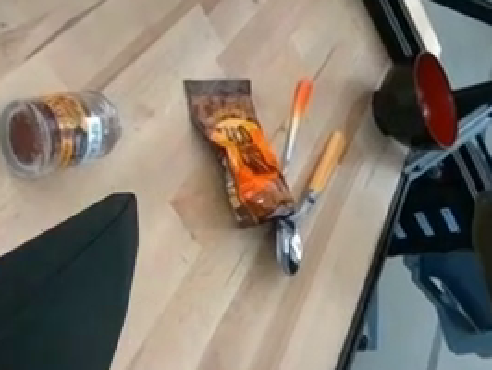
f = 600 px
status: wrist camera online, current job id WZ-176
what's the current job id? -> WZ-176
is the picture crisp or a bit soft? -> a bit soft and blurry
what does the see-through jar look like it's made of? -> it looks like it's made of clear plastic.
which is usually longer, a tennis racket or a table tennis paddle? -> a tennis racket is usually much longer than a table tennis paddle.
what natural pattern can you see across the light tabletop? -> woodgrain
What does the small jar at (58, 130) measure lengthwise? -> 2.5 inches
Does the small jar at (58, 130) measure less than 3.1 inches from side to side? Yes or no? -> yes
